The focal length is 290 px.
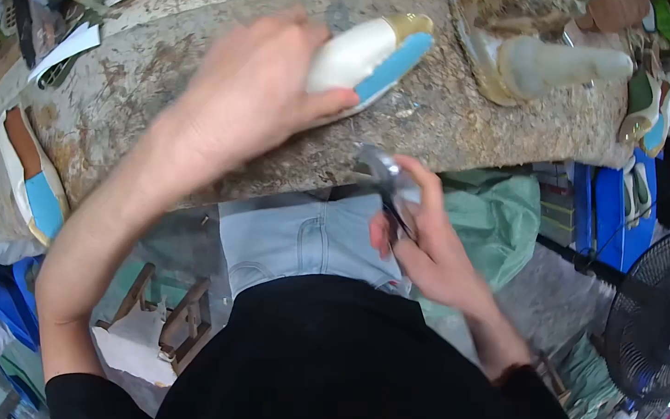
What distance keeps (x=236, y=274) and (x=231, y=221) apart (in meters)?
0.102

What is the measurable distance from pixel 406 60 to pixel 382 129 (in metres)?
0.079

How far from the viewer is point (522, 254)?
0.831m

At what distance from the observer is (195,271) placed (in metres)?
1.075

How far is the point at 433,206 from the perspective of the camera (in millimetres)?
247

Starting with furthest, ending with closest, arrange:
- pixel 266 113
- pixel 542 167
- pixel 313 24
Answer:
pixel 542 167
pixel 313 24
pixel 266 113

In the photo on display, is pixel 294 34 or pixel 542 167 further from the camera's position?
pixel 542 167

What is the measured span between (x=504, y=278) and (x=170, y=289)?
1.344 m

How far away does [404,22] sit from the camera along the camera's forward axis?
0.200 meters

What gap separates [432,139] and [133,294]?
1099 mm

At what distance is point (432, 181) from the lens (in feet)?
0.812

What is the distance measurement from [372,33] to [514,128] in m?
0.228

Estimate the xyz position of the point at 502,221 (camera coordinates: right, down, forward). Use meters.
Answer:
(0.502, 0.041, 0.747)

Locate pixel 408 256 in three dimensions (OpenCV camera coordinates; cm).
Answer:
(6.9, 4.3, 25.7)

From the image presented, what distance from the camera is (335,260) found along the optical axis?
0.460 meters

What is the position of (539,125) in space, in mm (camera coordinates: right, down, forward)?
(281, -110, 303)

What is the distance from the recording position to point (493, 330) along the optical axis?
0.907 ft

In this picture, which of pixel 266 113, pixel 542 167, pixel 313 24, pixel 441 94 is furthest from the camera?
pixel 542 167

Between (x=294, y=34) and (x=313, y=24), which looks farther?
(x=313, y=24)

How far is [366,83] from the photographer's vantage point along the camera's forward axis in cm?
22.8

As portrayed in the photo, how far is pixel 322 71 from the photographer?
0.211 meters

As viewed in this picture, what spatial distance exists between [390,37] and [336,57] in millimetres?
49
